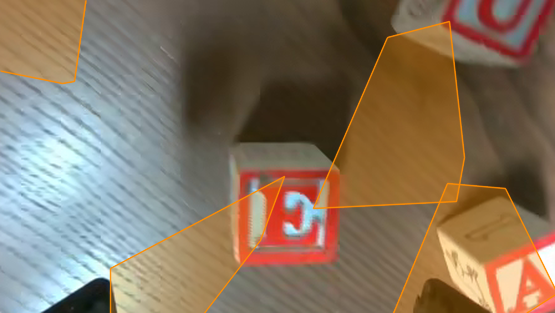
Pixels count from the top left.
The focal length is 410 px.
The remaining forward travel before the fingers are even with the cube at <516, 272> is 3.3 centimetres.
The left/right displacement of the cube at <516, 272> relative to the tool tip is 8.5 centimetres right.
